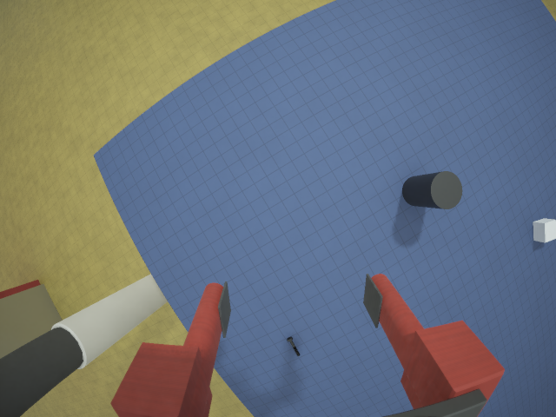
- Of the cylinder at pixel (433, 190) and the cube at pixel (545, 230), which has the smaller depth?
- the cylinder
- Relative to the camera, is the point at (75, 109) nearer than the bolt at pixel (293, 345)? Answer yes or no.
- no
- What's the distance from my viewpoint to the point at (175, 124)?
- approx. 13.5 inches
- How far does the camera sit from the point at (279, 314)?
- approx. 13.5 inches
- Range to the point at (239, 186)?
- approx. 13.4 inches
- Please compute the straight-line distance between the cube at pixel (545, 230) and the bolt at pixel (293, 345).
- approx. 15.4 inches
